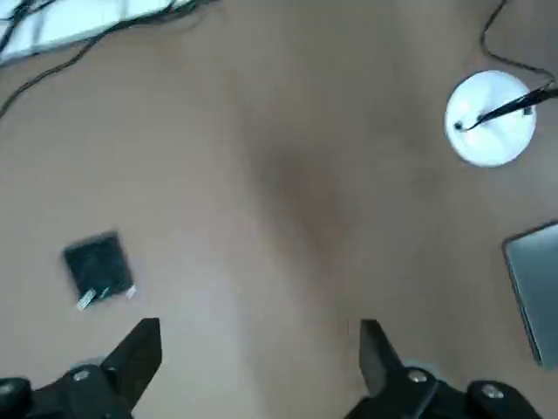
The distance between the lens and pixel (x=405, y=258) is 50.9 cm.
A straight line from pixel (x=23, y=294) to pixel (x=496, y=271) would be 69.8 cm long.
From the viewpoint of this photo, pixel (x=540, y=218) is 52.4 cm away.
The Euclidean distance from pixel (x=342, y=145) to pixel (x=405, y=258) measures 19.5 cm.
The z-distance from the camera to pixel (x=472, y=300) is 52.0 cm.
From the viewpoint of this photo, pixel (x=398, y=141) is 50.1 cm away.
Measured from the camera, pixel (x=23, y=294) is 47.0 cm away.
